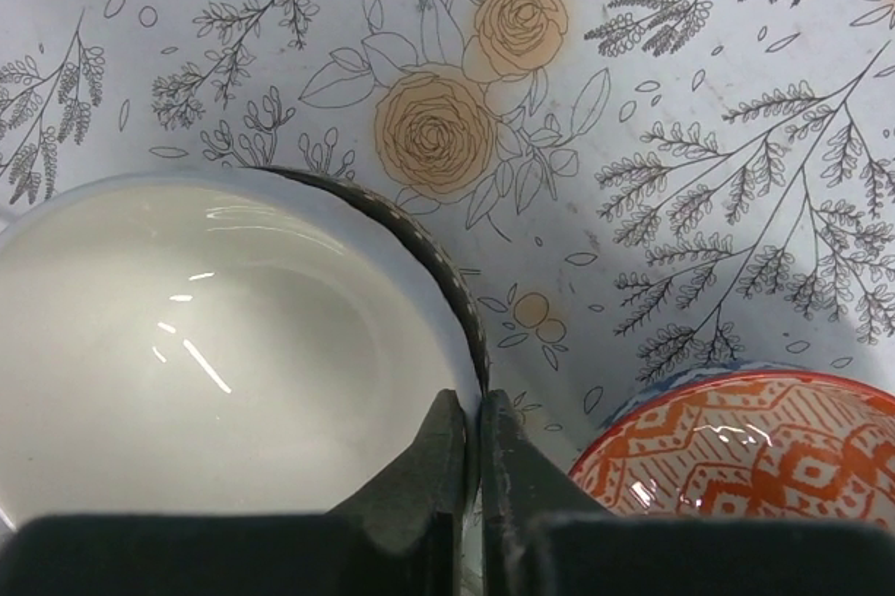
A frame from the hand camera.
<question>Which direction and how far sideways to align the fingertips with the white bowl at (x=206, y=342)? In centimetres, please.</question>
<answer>Left: 7.5 cm.</answer>
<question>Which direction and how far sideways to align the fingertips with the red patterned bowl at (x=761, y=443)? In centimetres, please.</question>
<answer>Right: 9.4 cm.</answer>
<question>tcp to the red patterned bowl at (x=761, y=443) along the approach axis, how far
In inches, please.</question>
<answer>Approximately 0.9 in.</answer>
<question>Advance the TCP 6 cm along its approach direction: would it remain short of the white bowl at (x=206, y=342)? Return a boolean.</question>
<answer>False</answer>
